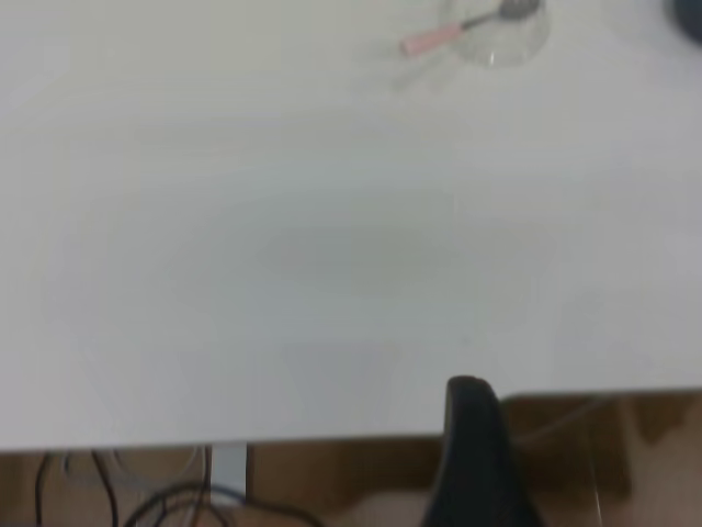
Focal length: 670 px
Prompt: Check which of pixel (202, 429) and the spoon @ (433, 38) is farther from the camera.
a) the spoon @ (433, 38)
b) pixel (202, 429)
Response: a) the spoon @ (433, 38)

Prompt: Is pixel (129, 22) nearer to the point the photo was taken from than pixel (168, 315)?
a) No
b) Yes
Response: a) No

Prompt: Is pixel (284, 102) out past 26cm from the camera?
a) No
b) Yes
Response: b) Yes

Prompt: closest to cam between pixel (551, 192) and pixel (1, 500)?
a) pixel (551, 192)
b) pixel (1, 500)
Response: a) pixel (551, 192)

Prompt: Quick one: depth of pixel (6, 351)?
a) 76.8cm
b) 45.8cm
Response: b) 45.8cm

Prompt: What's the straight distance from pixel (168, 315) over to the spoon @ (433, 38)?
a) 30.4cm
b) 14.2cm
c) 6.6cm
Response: a) 30.4cm

